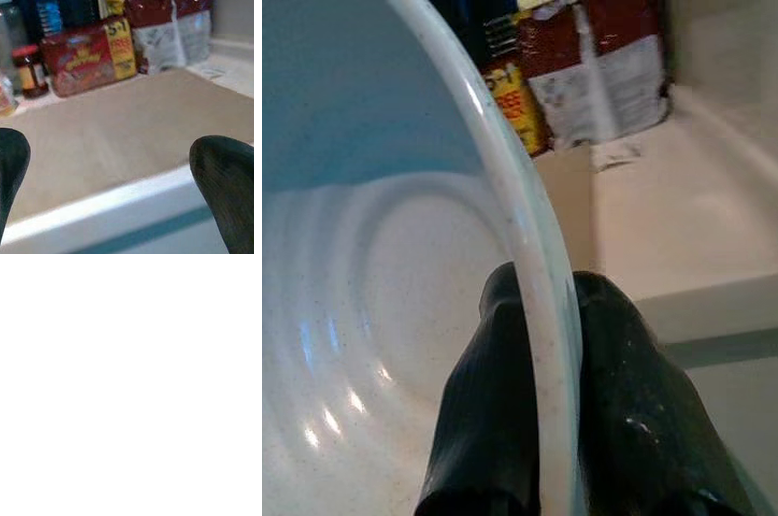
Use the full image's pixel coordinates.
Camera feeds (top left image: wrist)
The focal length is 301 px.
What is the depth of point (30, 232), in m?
0.27
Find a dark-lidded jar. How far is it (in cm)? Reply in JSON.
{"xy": [28, 70], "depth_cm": 62.9}
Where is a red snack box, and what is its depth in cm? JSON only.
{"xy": [88, 58], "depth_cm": 59.0}
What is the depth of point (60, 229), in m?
0.27
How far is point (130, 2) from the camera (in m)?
0.59
